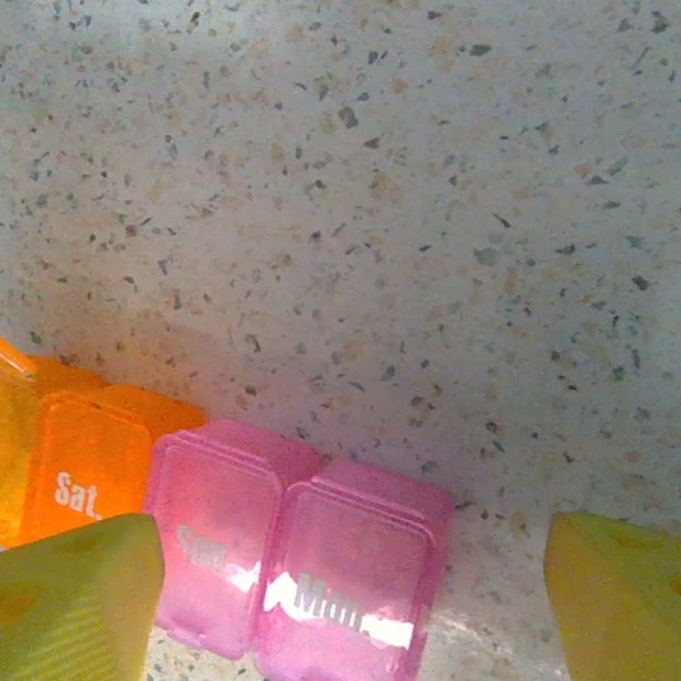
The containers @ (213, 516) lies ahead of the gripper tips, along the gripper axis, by 0.4 inches.
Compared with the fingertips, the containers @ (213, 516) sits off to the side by 1.0 inches left.
